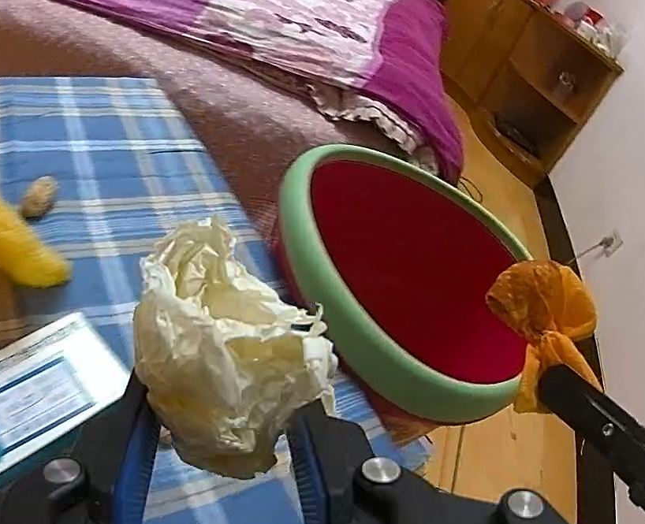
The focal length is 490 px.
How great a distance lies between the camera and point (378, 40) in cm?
99.7

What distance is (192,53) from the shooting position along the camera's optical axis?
0.71m

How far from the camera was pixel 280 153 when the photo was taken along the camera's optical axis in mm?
702

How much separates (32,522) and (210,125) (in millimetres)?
695

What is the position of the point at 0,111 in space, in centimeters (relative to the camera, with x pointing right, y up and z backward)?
(-24.4, 11.9, -30.1)

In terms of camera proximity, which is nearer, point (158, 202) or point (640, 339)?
point (158, 202)

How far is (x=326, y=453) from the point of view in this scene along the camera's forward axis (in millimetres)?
86

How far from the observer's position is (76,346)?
19.4 cm

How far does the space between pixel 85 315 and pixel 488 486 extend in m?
1.03

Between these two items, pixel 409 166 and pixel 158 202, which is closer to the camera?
pixel 158 202

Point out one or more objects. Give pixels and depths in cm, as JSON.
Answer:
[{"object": "bin", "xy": [400, 358], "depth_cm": 27.2}, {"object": "crumpled cream paper wad", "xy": [227, 350], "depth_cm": 9.3}, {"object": "orange wrapper", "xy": [542, 318], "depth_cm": 19.6}, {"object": "white-teal carton", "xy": [22, 397], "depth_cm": 16.6}]

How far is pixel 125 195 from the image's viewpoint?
0.30m

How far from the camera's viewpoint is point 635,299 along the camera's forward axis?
1.31 meters

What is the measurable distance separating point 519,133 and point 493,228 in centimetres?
235.8

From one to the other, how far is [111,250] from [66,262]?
3.0 centimetres

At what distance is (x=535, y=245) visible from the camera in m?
1.93

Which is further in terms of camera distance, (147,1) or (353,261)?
(147,1)

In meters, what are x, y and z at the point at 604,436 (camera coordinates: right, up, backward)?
(0.110, -0.065, -0.153)
